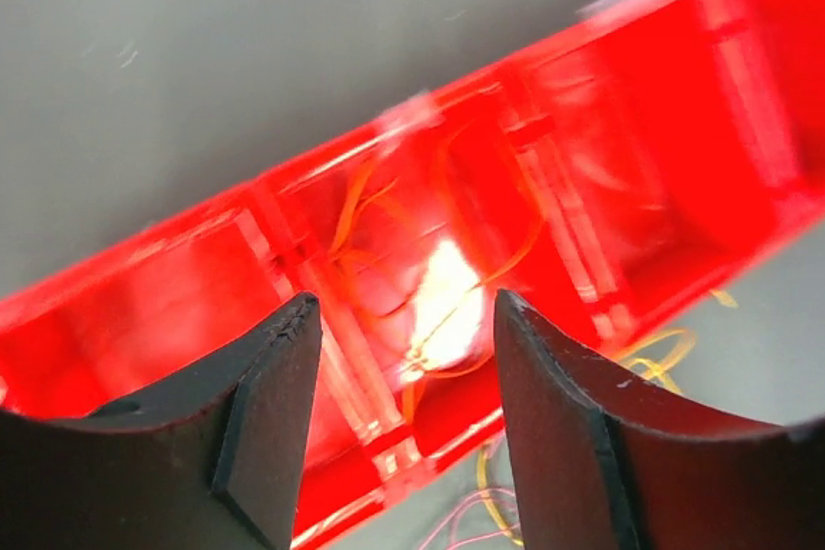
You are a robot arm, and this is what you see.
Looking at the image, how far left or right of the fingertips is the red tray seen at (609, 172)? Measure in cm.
13.1 centimetres right

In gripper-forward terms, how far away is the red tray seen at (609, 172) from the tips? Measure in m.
0.182 metres

